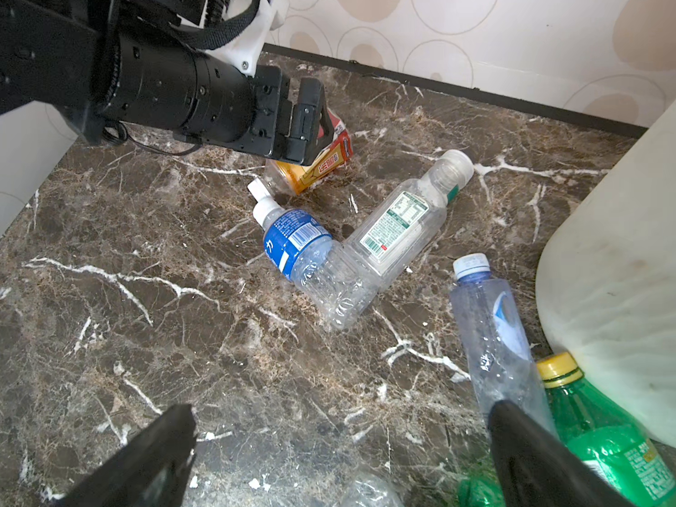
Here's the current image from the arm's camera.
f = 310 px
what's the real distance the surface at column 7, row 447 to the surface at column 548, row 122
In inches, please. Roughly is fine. 29
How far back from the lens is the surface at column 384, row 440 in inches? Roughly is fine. 12
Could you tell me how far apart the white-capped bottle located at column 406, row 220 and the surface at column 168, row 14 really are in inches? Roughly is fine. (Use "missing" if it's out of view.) 9
